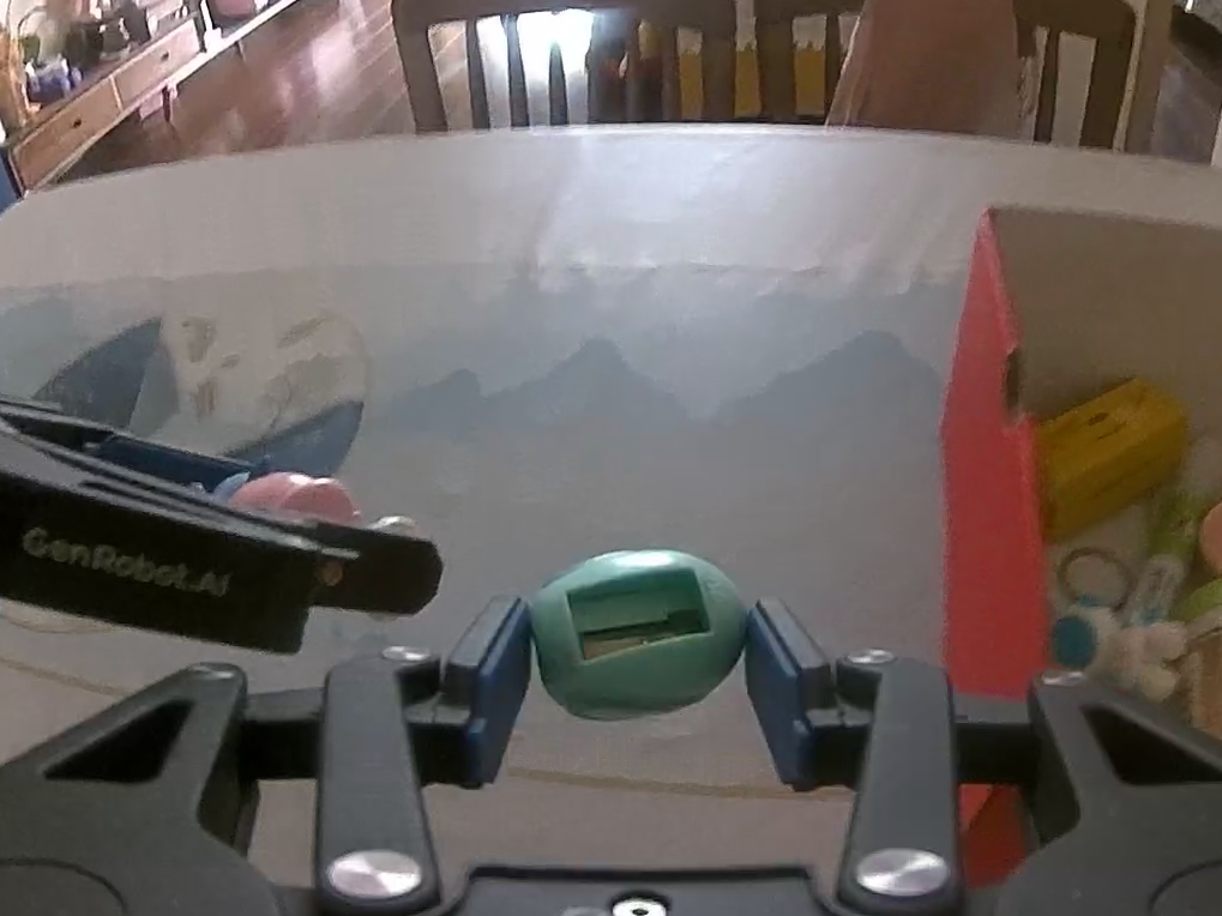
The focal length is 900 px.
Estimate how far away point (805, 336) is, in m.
0.43
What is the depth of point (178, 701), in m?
0.08
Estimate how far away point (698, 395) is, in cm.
40.1
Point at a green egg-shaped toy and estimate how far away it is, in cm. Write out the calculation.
Position in the image: (633, 631)
Opposite edges: (631, 551), (649, 716)
Apparent size = √((649 - 631)² + (716 - 551)²) = 166 px
True size ≈ 2.5 cm
Depth = focal length · true size / apparent size = 900 · 2.5 / 166 = 13.6 cm
